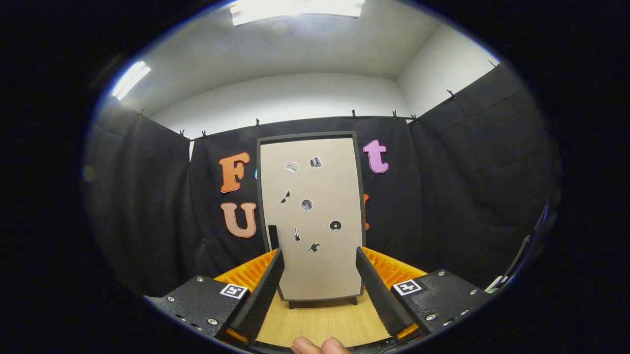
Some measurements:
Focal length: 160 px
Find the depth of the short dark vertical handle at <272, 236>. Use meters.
0.499 m
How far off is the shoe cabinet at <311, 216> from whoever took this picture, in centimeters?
52.1 cm
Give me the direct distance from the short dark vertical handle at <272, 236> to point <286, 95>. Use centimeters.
176.4 cm
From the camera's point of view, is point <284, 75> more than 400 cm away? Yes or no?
no
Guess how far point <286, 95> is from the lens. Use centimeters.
157.6 cm
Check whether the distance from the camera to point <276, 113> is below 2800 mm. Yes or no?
yes
